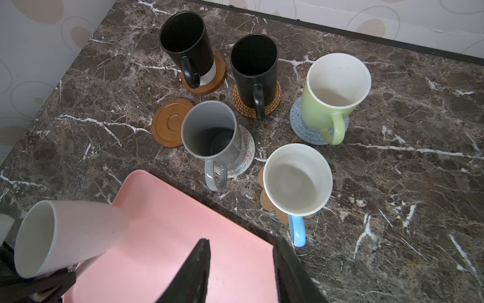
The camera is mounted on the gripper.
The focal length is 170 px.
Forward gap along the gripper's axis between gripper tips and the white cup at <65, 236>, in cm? I'd say 7.5 centimetres.
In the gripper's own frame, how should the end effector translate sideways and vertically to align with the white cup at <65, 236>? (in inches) To center the white cup at <65, 236> on the tool axis, the gripper moves 8.0 inches to the left and 3.4 inches down.
